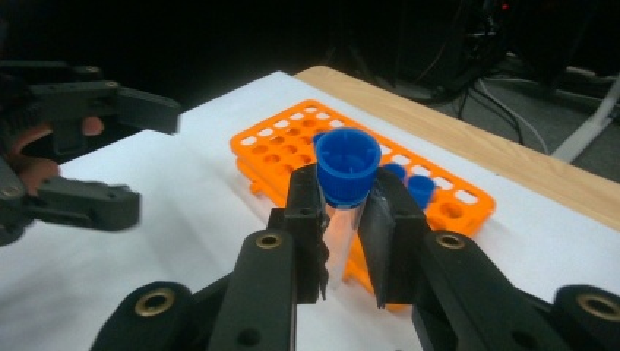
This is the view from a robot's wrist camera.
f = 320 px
What's the depth of the spot at 47,192 in this frame? Tell me briefly.
Approximately 0.133 meters.
i need the depth for the spot at 456,133
Tell me briefly.
About 0.436 meters.
Estimate how far from the lens the spot at 180,110 is. Tell me briefly.
About 0.225 meters from the camera.
